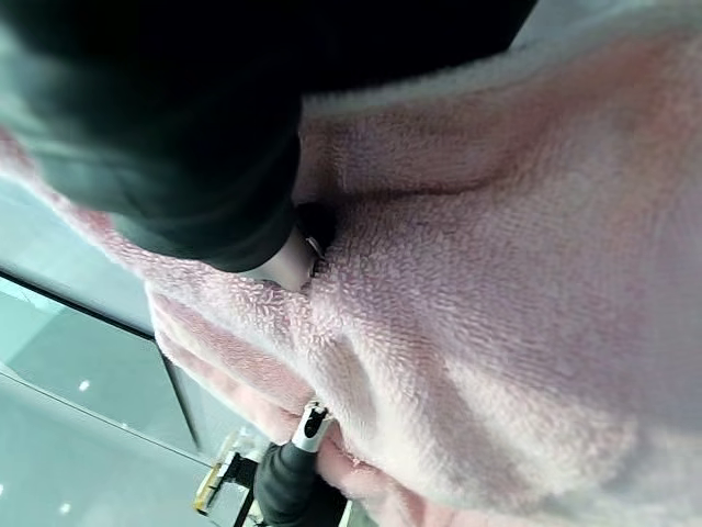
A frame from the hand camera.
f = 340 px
So how much further back is the point at column 677, row 419 than the point at column 31, row 36, then? A rough figure will do. Answer: 0.08 meters
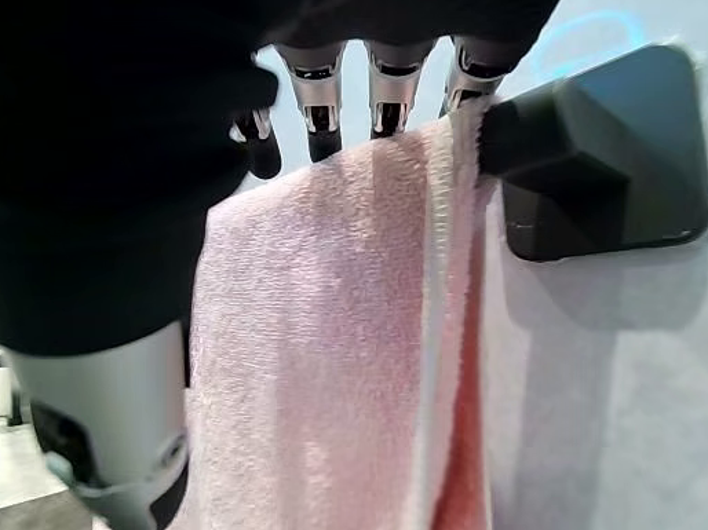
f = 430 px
So how much further back is the point at column 515, row 472 than the point at column 163, row 432, then? A rough figure will do. Answer: 0.15 meters
